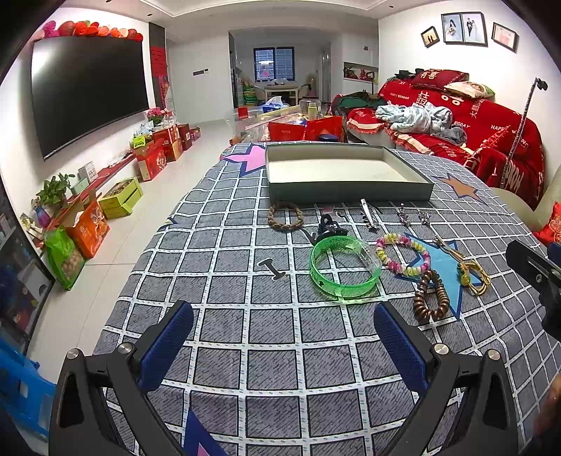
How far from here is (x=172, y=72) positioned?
315.2 centimetres

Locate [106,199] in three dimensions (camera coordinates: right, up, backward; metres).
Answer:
(-1.394, 0.320, -1.267)

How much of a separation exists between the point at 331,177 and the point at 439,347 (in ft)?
1.18

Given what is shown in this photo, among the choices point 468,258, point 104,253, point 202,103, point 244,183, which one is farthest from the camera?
point 202,103

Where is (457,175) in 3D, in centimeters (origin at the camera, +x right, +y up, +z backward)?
(49.3, 18.2, -44.5)

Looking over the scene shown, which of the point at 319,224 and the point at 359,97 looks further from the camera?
the point at 359,97

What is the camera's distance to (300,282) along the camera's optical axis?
207 mm

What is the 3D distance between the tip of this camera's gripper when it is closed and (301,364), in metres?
0.06

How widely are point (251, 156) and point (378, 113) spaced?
5.727 ft

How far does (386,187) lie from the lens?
0.998 ft

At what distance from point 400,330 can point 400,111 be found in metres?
1.97

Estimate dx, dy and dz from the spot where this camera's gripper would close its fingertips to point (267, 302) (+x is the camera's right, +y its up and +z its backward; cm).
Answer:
(-1.4, -2.1, -6.0)

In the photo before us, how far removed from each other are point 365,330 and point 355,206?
19.7cm

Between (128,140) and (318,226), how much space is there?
283.4 centimetres

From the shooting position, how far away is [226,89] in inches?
146.42

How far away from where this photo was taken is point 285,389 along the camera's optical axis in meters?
0.13

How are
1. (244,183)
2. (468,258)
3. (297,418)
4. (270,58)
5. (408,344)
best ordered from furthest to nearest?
1. (270,58)
2. (244,183)
3. (468,258)
4. (297,418)
5. (408,344)

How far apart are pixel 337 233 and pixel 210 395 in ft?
0.68

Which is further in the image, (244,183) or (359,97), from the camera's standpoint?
(359,97)

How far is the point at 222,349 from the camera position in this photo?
0.506 ft

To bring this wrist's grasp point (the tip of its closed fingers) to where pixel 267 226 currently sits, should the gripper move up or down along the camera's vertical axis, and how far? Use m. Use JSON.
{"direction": "up", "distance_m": 0.053}

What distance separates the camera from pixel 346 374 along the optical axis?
135 millimetres

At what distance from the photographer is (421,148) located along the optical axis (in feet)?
3.74

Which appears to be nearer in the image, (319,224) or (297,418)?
(297,418)

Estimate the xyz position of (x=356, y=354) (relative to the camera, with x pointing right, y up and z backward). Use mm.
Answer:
(57, -90, -146)

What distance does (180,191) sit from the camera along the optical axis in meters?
1.62

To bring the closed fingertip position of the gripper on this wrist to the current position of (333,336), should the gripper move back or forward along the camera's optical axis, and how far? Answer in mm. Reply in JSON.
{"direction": "forward", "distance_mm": 31}
